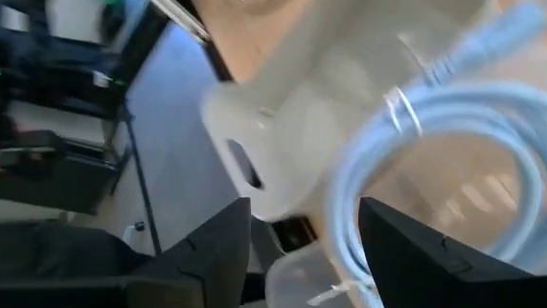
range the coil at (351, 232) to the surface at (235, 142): 0.142 m
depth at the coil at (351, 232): 0.180 m
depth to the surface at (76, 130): 2.535 m
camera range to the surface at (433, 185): 0.219 m
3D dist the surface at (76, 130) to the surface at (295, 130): 2.767 m
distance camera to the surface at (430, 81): 0.152 m
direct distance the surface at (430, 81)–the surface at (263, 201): 0.144 m
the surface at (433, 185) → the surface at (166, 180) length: 2.000 m
